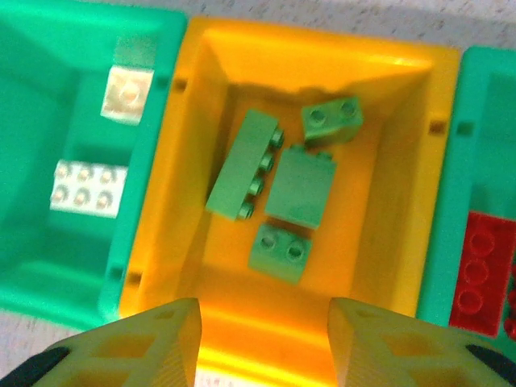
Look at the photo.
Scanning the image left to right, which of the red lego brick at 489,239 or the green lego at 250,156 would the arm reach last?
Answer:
The red lego brick
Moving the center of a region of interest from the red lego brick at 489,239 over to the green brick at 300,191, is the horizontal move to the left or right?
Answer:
Left
